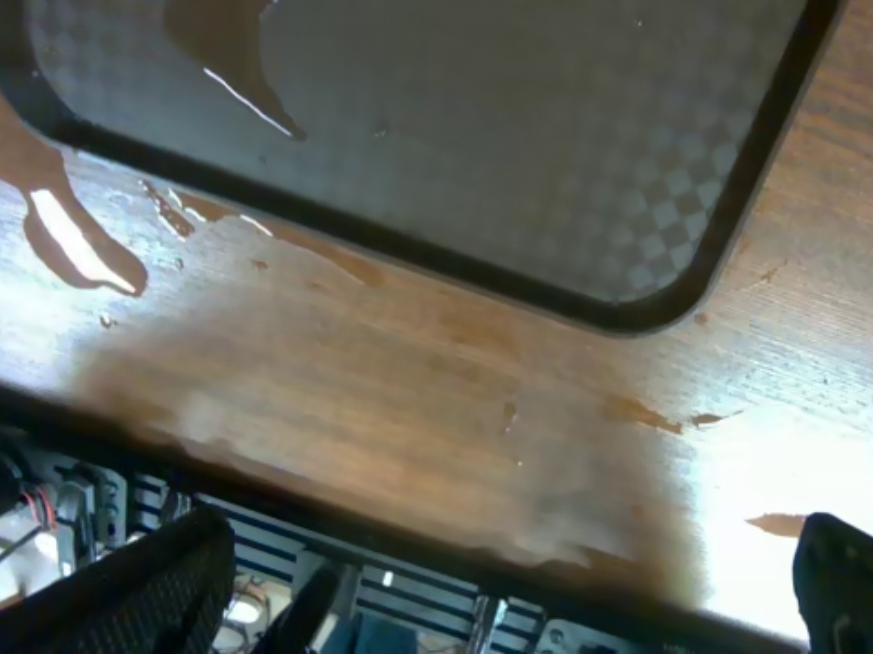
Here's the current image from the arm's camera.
Straight-line range from the fingertips to the small puddle @ (70,237): 40.6 cm.
